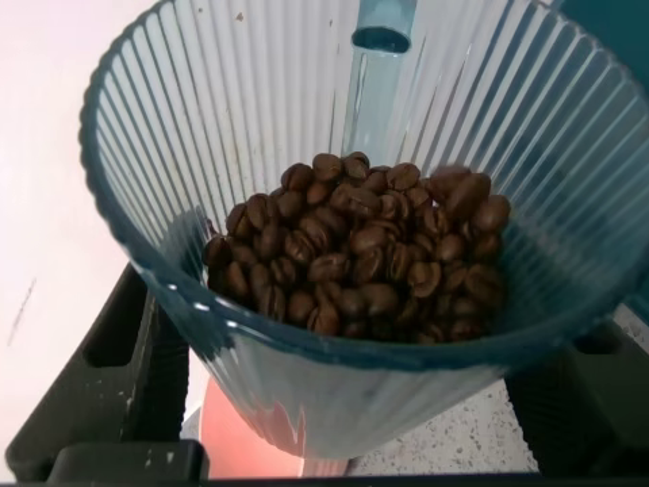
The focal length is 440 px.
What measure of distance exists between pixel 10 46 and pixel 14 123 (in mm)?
46

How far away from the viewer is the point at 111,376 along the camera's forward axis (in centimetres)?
7.1

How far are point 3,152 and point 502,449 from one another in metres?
0.348

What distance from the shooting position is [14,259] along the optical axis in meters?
0.311

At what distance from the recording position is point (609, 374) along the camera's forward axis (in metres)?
0.078

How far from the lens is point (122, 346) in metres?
0.079

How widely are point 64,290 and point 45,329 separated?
0.055 m

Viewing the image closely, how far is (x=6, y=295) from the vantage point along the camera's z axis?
0.331 metres

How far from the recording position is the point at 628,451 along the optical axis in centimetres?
6.9

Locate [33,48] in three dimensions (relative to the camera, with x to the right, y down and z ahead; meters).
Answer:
(-0.164, -0.110, 0.234)

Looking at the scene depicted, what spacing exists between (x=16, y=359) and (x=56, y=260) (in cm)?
13.5

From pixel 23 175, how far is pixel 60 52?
89mm

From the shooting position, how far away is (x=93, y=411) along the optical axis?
0.066 meters

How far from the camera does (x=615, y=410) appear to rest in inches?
2.88

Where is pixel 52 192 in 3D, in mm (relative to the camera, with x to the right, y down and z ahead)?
(-187, -35, 287)

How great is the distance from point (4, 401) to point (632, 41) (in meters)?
0.562

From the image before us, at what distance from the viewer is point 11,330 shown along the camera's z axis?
0.355 metres

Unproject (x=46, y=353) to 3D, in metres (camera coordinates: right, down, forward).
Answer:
(-0.252, 0.100, 0.380)
